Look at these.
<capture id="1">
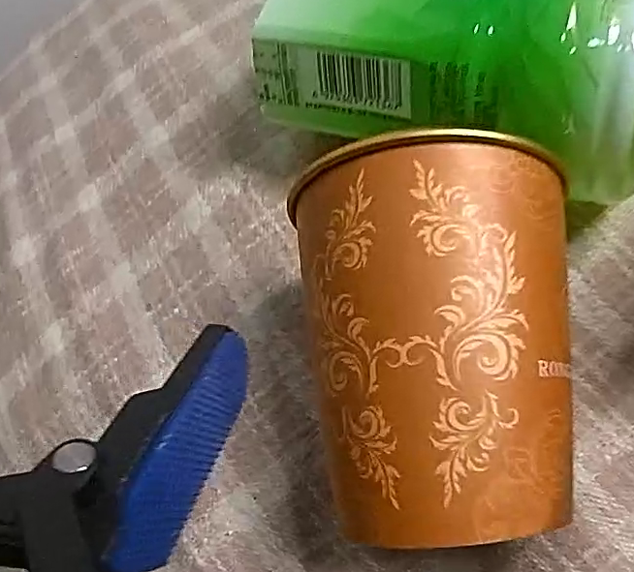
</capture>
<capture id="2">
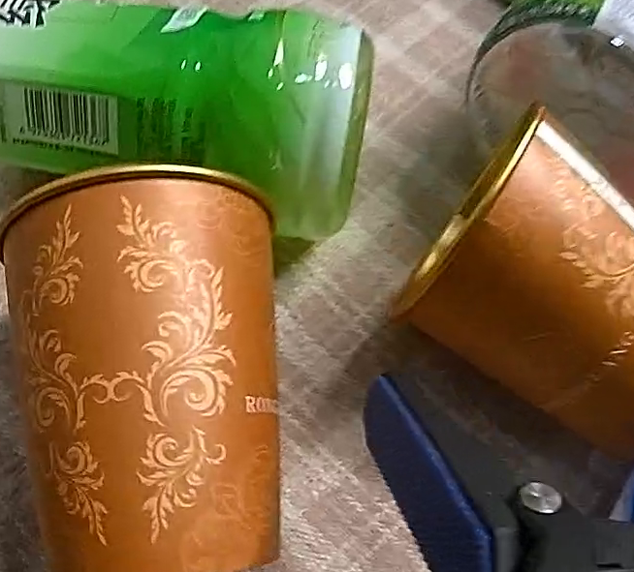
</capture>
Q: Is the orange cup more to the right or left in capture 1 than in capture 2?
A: right
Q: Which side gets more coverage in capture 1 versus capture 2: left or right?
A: left
